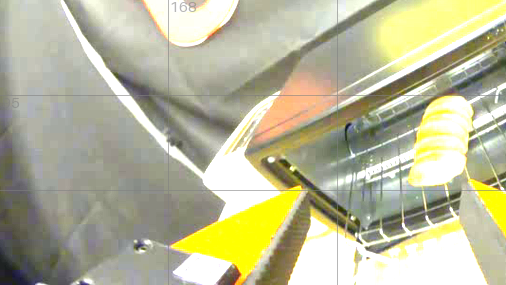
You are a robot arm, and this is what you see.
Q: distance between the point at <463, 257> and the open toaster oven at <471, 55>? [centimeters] 21
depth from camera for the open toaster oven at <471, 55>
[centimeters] 14
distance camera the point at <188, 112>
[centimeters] 90
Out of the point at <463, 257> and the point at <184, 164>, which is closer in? point at <463, 257>
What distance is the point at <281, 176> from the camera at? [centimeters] 25
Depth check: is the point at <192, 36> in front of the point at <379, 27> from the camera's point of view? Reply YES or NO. NO.
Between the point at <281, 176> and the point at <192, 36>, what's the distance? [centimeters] 63
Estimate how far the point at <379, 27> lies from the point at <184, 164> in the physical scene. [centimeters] 82
